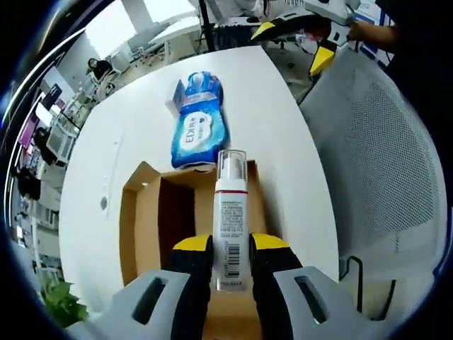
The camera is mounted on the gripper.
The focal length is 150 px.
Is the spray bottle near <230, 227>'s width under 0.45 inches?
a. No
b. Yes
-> a
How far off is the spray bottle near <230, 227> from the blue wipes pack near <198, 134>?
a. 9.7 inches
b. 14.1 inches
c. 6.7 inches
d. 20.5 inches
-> a
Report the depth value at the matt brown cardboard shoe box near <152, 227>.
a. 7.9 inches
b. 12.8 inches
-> a
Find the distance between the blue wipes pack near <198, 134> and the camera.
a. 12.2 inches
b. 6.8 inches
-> a
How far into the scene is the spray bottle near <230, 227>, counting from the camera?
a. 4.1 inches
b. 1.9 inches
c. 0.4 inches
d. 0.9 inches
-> a
